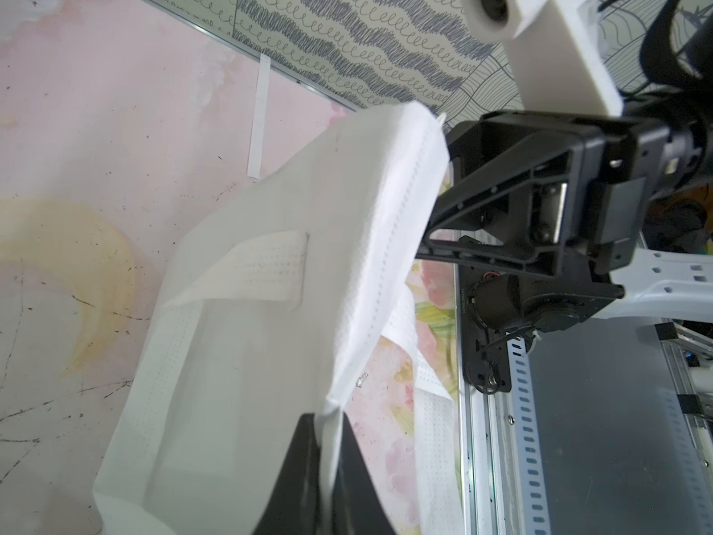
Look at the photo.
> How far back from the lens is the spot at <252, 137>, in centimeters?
35.6 cm
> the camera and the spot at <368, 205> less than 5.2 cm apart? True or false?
False
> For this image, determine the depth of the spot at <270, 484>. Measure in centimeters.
18.0 cm
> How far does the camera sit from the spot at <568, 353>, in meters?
0.512 m
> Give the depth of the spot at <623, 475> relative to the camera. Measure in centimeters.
47.9 cm
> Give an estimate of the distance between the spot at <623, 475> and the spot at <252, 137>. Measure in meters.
0.671 m
